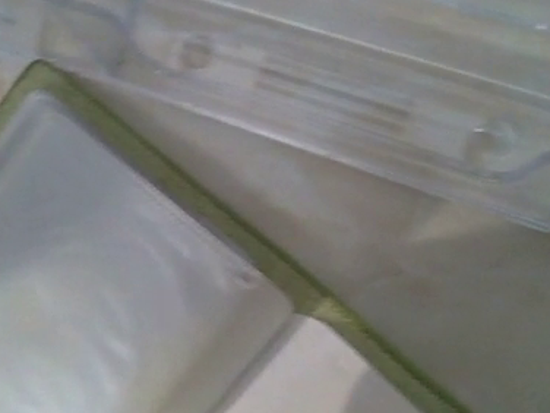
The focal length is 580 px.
<question>What distance is the spot at pixel (490, 177) from the camera at in m?</question>
<answer>Around 0.118 meters</answer>
<question>Range to the holder near (362, 21) in m?</question>
<answer>Around 0.124 meters</answer>
<question>Kindly provide the distance between the spot at pixel (524, 396) and the holder near (362, 21). (Unit: m)</question>
<answer>Around 0.080 meters</answer>
<question>Depth reading at the spot at pixel (524, 396) in m?</question>
<answer>Around 0.113 meters</answer>
<question>What is the depth value of the spot at pixel (211, 155) in m?</question>
<answer>Around 0.125 meters</answer>
<question>what depth is the spot at pixel (10, 194) at
(Unit: m)</question>
<answer>Around 0.129 meters</answer>
